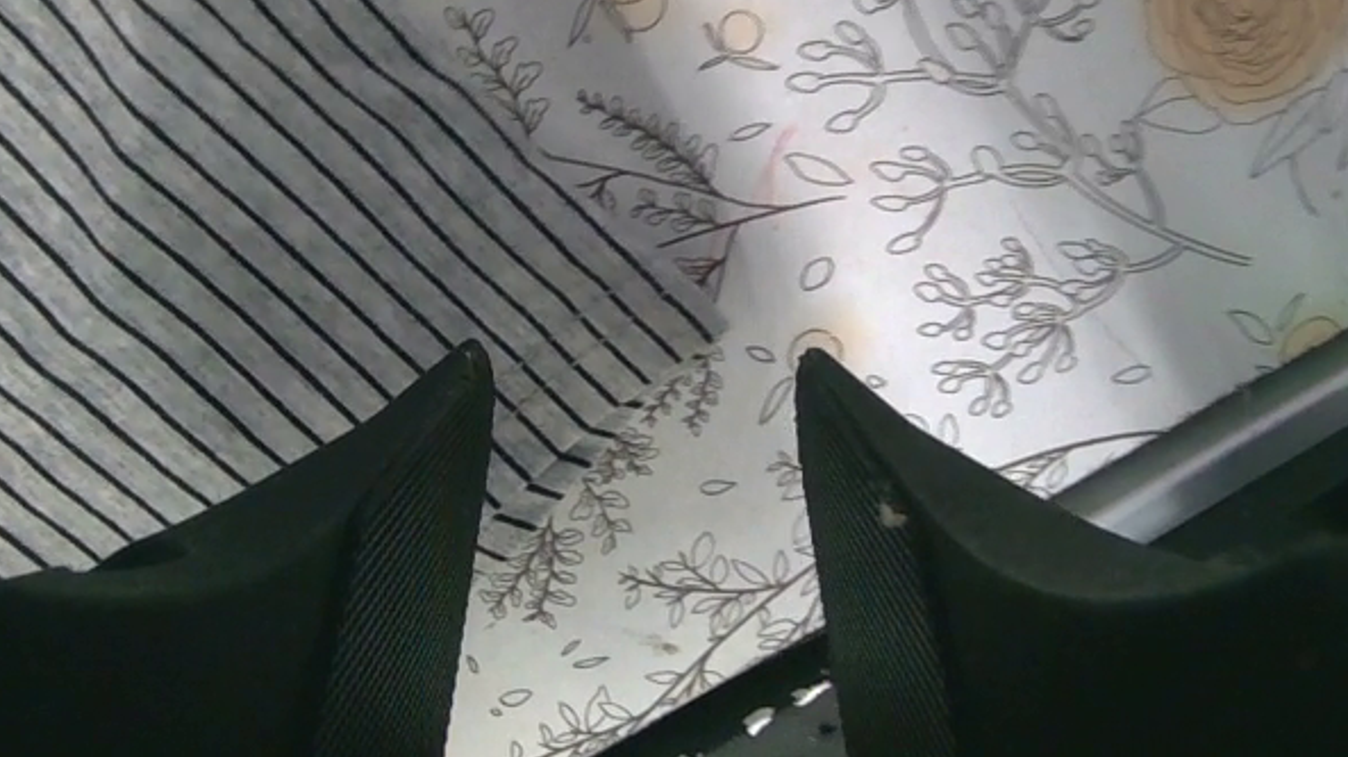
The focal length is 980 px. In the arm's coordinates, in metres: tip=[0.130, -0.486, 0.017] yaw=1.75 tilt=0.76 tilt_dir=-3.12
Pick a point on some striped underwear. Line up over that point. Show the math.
Striped underwear: pixel (35, 144)
Spot straight below the gripper: (637, 348)
Offset right in the image ≈ -0.091 m
Offset up in the image ≈ 0.034 m
Image right, in the arm's axes = (cos(yaw), sin(yaw)) = (cos(1.75), sin(1.75)) = (-0.178, 0.984)
Image up, in the arm's axes = (-sin(yaw), cos(yaw)) = (-0.984, -0.178)
Move = offset right · image right + offset up · image up = -0.091 · (-0.178, 0.984) + 0.034 · (-0.984, -0.178) = (-0.017, -0.096) m
Goal = tip + move = (0.130, -0.486) + (-0.017, -0.096) = (0.113, -0.582) m
Length of the move = √((-0.017)² + (-0.096)²) = 0.097 m
Lined up before moving (within 0.02 m)? 0.097 ≥ 0.02, so no
